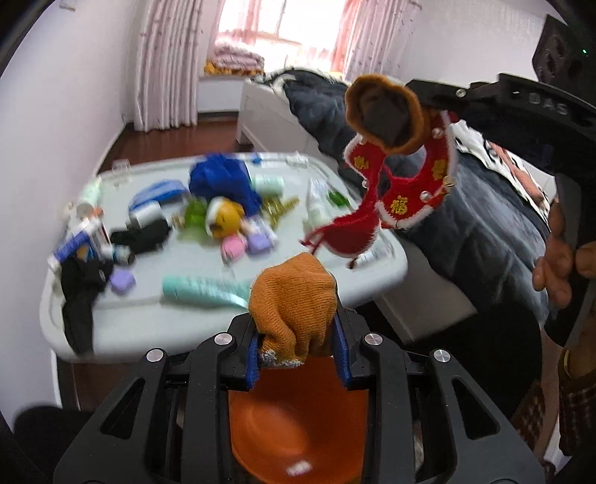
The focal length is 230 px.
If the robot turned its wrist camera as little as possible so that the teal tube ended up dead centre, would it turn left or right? left
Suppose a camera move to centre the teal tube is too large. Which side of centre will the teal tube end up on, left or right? right
